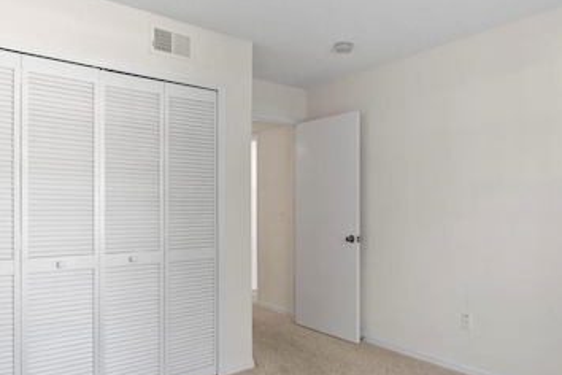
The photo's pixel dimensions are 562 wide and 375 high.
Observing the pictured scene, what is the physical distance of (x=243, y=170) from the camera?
11.4 feet

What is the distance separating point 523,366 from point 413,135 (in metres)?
1.90

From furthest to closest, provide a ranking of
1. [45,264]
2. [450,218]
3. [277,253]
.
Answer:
[277,253] → [450,218] → [45,264]

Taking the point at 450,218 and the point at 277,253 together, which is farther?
the point at 277,253

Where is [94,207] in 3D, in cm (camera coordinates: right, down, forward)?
(-111, 13, 288)

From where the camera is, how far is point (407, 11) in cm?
290

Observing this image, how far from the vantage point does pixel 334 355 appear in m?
3.65

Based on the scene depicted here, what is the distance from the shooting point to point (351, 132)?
4.08m

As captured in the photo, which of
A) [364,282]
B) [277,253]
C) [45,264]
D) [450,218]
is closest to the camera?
[45,264]

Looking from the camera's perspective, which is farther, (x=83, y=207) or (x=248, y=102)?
(x=248, y=102)

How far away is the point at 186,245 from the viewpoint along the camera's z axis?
10.5 ft

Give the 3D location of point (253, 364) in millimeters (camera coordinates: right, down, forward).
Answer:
(-200, 1353, 3425)

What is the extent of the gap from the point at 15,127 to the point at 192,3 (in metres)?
1.23

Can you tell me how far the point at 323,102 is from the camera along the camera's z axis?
4.61 m

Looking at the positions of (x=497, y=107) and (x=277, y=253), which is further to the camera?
(x=277, y=253)

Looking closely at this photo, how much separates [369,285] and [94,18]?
2908mm

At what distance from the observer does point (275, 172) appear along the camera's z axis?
5.34 m

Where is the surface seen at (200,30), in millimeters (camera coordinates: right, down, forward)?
(-534, -1070, 3314)

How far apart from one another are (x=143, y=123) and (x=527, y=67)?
254 cm

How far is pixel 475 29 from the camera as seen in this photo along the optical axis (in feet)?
10.3

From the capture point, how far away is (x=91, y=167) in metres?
2.88

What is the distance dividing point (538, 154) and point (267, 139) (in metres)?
3.22

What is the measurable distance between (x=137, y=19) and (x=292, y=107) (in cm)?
196
